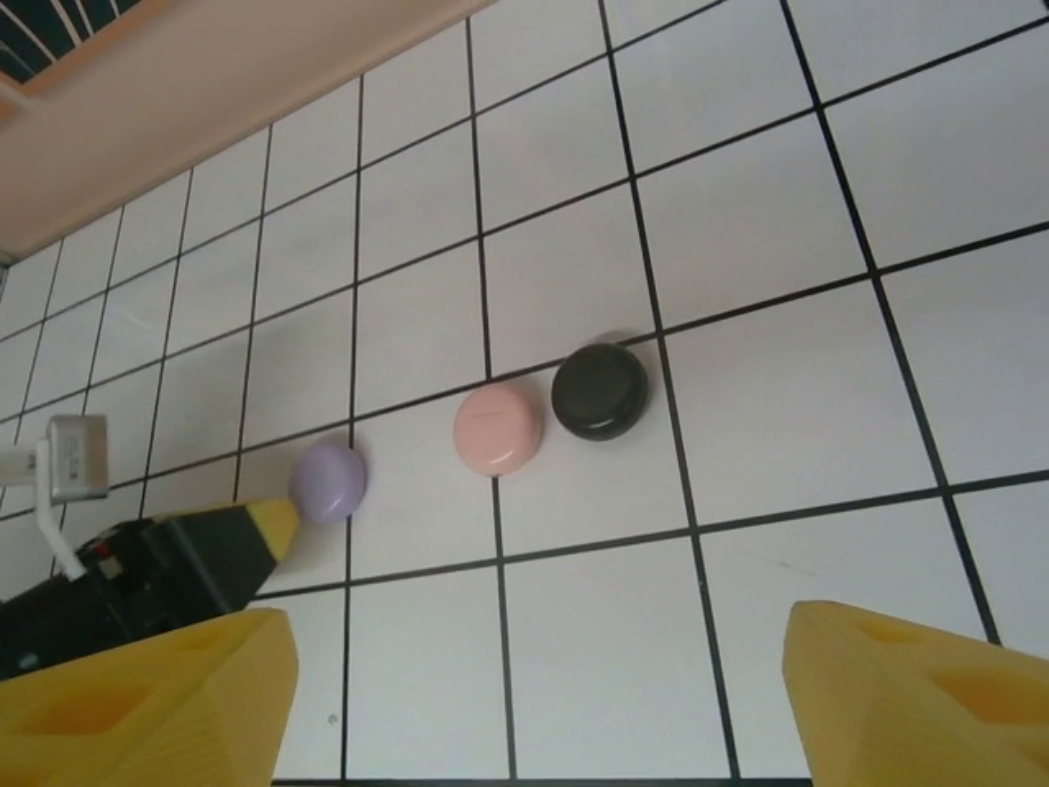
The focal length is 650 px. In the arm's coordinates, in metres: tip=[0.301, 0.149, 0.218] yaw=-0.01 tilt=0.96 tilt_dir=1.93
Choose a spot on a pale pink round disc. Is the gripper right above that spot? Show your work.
Pale pink round disc: pixel (497, 430)
Going straight down, the gripper lands at: (770, 660)
Error right in the image ≈ -0.112 m
Error up in the image ≈ 0.112 m
Image right, in the arm's axes = (cos(yaw), sin(yaw)) = (cos(-0.01), sin(-0.01)) = (1.000, -0.010)
Image up, in the arm's axes = (-sin(yaw), cos(yaw)) = (0.010, 1.000)
Move = error right * image right + error up * image up = -0.112 * (1.000, -0.010) + 0.112 * (0.010, 1.000) = (-0.111, 0.113) m
Goal = tip + move = (0.301, 0.149) + (-0.111, 0.113) = (0.190, 0.262) m
Length of the move = sqrt((-0.111)^2 + 0.113^2) = 0.158 m
Lined up (within 0.02 m)? 0.158 >= 0.02, so no
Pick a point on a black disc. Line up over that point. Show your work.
Black disc: pixel (599, 394)
Going straight down, the gripper lands at: (770, 660)
Error right in the image ≈ -0.057 m
Error up in the image ≈ 0.120 m
Image right, in the arm's axes = (cos(yaw), sin(yaw)) = (cos(-0.01), sin(-0.01)) = (1.000, -0.010)
Image up, in the arm's axes = (-sin(yaw), cos(yaw)) = (0.010, 1.000)
Move = error right * image right + error up * image up = -0.057 * (1.000, -0.010) + 0.120 * (0.010, 1.000) = (-0.056, 0.121) m
Goal = tip + move = (0.301, 0.149) + (-0.056, 0.121) = (0.245, 0.270) m
Length of the move = sqrt((-0.056)^2 + 0.121^2) = 0.133 m
Already lined up (within 0.02 m)? 0.133 >= 0.02, so no
